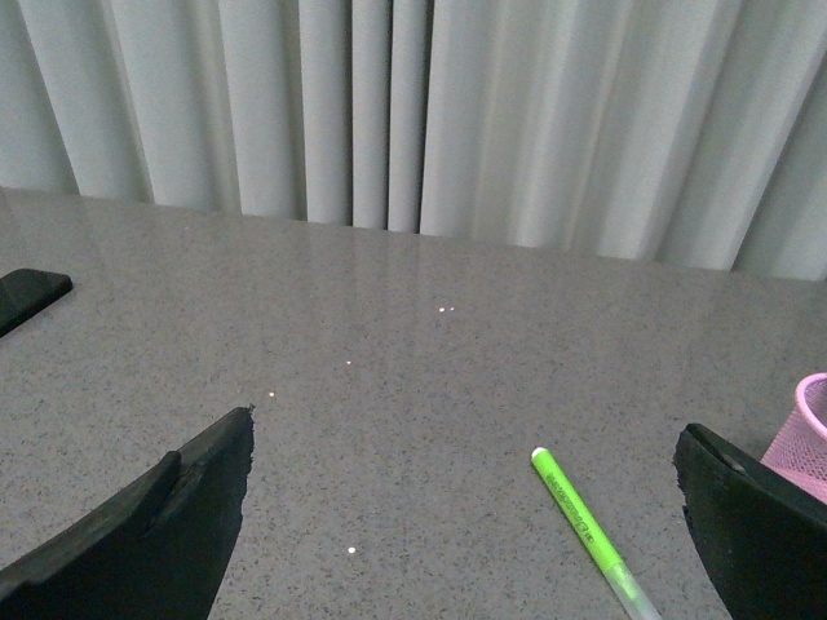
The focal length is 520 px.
Q1. How much farther forward along the gripper's pointing direction is the green marker @ (x=629, y=593) than the fingertips? (in mm)
A1. roughly 99 millimeters

Q2. In the picture from the camera on the wrist, what's the up/down difference between the green marker @ (x=629, y=593) and the gripper's direction line? (in mm)
A2. down by 217 millimeters

Q3. Need the left-right offset of the green marker @ (x=629, y=593) wrt the fingertips. (in mm)
A3. right by 117 millimeters

